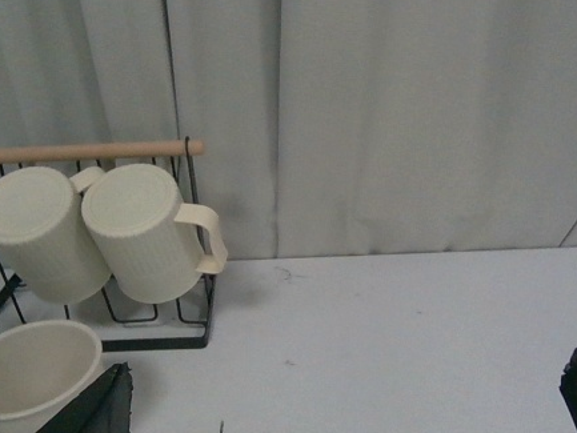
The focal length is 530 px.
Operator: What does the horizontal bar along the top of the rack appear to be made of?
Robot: Light brown wood
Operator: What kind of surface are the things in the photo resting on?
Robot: They are on a flat white surface with a few small dark marks.
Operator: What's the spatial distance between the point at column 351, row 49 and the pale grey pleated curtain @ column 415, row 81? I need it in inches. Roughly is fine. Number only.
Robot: 3
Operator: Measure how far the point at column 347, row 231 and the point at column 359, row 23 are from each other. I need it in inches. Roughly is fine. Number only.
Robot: 9
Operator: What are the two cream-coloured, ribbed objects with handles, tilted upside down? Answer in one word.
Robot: Mugs
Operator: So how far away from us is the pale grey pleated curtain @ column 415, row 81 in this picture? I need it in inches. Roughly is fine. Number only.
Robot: 20
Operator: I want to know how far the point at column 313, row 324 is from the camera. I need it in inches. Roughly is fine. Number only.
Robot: 20
